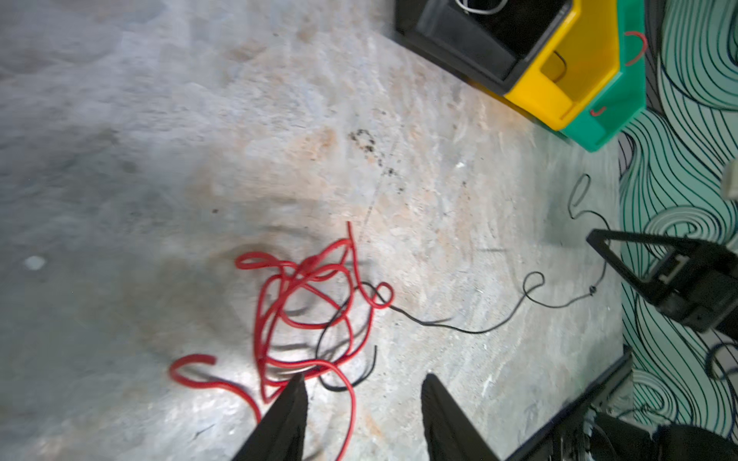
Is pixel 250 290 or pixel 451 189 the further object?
pixel 451 189

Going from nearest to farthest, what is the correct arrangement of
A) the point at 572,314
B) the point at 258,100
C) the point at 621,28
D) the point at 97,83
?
the point at 97,83 → the point at 258,100 → the point at 621,28 → the point at 572,314

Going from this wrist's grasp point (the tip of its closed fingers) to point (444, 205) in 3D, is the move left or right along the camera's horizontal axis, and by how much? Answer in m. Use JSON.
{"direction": "right", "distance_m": 0.072}

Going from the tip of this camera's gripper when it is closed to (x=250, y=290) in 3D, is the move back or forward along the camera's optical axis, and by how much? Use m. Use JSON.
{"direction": "forward", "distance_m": 0.046}

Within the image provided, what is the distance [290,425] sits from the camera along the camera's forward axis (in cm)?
7.1

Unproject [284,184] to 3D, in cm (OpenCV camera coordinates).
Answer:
(-4.6, -2.8, 15.1)

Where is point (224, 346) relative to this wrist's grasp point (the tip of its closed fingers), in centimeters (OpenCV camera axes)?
(-7.0, 0.1, 3.8)

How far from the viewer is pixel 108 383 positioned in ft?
0.354

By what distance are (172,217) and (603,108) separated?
493 millimetres

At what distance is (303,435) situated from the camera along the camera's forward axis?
0.290 ft

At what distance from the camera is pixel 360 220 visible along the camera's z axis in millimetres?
180

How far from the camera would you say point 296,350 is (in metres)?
0.153

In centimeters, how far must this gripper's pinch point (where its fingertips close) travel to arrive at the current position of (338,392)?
8.7

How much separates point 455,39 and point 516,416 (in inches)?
14.00

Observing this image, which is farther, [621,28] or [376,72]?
[621,28]

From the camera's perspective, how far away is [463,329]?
0.242 metres

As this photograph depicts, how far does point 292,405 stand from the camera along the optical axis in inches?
2.97

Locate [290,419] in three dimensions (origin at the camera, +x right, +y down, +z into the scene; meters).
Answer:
(-0.020, 0.047, 0.071)

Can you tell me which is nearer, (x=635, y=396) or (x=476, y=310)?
(x=476, y=310)

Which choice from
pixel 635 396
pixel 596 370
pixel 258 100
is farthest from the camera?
pixel 635 396

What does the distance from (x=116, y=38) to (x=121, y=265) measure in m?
0.091

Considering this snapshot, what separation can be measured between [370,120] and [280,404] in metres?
0.168

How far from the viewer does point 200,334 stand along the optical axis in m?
0.126

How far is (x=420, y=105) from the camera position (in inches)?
8.47

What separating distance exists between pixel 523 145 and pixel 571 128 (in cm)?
5.5

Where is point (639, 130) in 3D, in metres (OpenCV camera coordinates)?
(0.601, -0.218, 0.563)

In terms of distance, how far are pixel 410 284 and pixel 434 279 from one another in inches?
1.12
